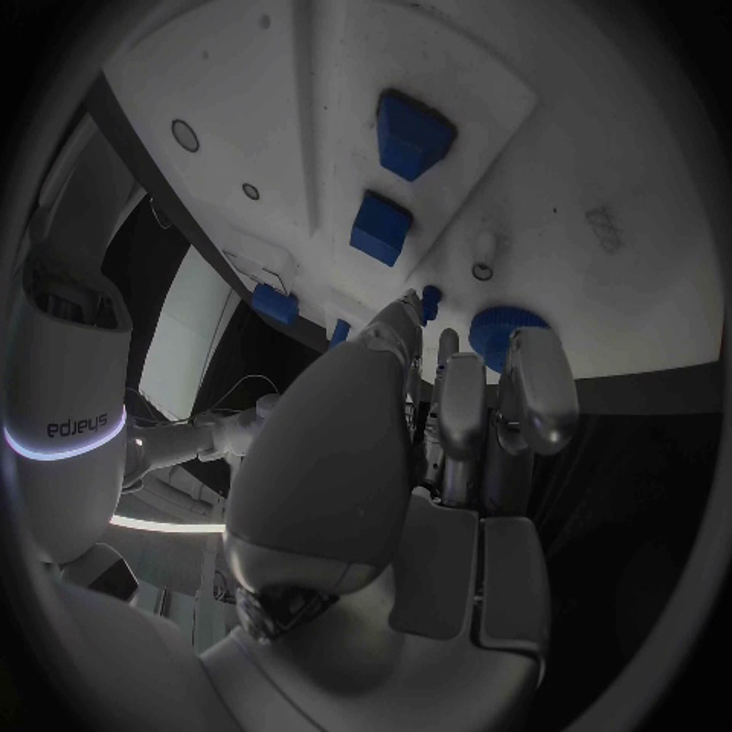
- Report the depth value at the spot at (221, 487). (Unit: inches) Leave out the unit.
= 52.4
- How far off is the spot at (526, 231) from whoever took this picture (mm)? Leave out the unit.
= 65
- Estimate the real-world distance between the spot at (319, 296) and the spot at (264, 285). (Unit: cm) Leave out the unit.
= 8.4
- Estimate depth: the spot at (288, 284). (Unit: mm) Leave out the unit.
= 200
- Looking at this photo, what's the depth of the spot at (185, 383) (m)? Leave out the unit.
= 1.482
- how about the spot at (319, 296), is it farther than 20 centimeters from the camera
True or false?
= True
